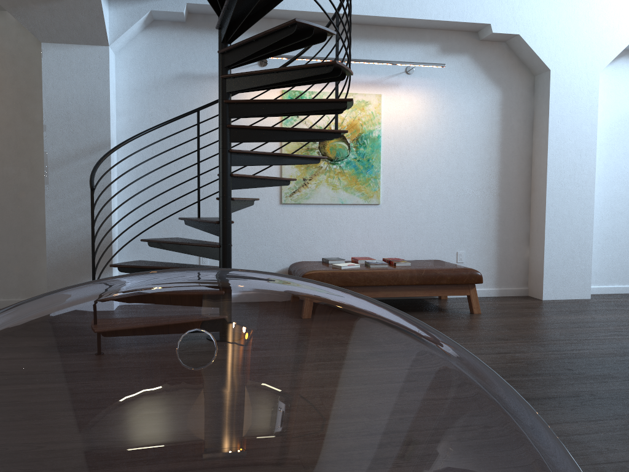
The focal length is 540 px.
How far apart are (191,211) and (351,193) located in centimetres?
173

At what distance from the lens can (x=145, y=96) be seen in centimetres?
554

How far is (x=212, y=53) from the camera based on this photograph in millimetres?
5622

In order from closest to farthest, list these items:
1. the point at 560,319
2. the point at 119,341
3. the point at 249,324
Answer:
the point at 119,341 → the point at 249,324 → the point at 560,319

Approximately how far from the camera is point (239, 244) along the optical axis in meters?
5.79

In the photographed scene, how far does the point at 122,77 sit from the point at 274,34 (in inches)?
98.2

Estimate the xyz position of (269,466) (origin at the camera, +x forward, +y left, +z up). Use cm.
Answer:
(53, 4, -22)

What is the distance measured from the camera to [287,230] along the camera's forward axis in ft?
19.3

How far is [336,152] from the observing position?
5.90m

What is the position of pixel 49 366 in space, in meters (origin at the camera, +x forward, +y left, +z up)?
(0.48, 0.23, -0.11)

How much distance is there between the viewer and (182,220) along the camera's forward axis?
5677 mm

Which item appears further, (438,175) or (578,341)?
(438,175)

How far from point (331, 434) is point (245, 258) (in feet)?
17.5

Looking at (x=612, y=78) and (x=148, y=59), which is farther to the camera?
(x=612, y=78)

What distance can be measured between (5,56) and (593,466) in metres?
5.81

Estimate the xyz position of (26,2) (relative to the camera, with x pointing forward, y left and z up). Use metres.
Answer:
(4.76, 2.51, 2.04)

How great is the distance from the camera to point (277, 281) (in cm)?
57

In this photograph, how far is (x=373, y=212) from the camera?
603 cm

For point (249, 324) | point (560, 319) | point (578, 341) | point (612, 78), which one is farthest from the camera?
point (612, 78)

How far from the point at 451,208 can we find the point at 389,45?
75.6 inches

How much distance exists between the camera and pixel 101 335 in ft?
1.67

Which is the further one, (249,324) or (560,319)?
(560,319)

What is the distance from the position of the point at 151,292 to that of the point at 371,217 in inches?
219
